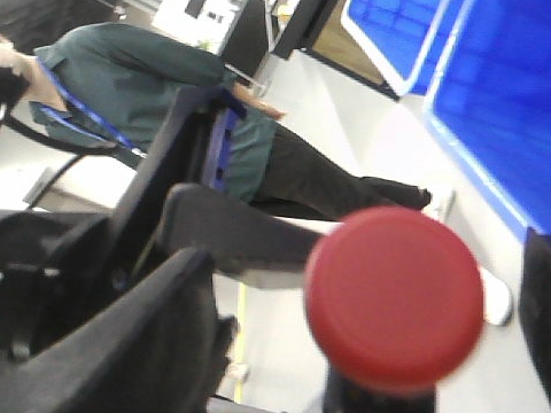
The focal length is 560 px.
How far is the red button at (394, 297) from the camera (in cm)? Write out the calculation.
Real span ≈ 3.7 cm
Edge pixels: (394, 208), (394, 394)
Span in pixels = 394 - 208 = 186 px
Depth = focal length * real span / span in pixels = 560 * 3.7 / 186 = 11.1 cm
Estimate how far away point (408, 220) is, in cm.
12.4
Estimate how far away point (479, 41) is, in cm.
44.9
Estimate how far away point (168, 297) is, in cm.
9.2
